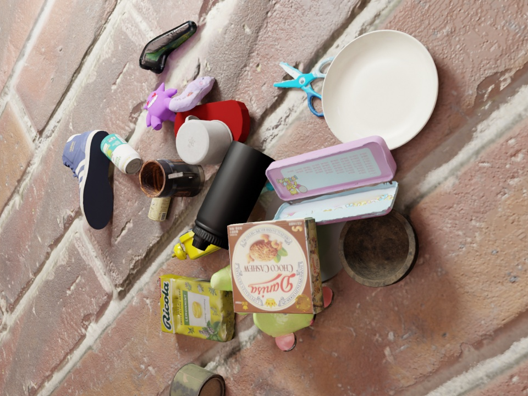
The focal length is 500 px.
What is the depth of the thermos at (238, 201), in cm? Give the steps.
Opposite edges: (254, 148), (203, 249)
Actual span across the view: about 20.2 cm
Span in the image = sqrt((254 - 203)^2 + (249 - 148)^2) = 113 px
Depth = focal length * actual span / span in the image = 500 * 20.2 / 113 = 89.4 cm
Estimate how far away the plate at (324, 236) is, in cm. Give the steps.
Opposite edges: (283, 203), (338, 273)
Actual span across the view: about 15.6 cm
Span in the image = sqrt((338 - 283)^2 + (273 - 203)^2) = 89 px
Depth = focal length * actual span / span in the image = 500 * 15.6 / 89 = 87.6 cm
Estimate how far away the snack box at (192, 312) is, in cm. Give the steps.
Opposite edges: (160, 308), (233, 308)
Actual span across the view: about 14.9 cm
Span in the image = 233 - 160 = 73 px
Depth = focal length * actual span / span in the image = 500 * 14.9 / 73 = 102.1 cm
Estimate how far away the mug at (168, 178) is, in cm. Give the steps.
Opposite edges: (138, 178), (205, 178)
Actual span across the view: about 13.1 cm
Span in the image = 205 - 138 = 67 px
Depth = focal length * actual span / span in the image = 500 * 13.1 / 67 = 97.8 cm
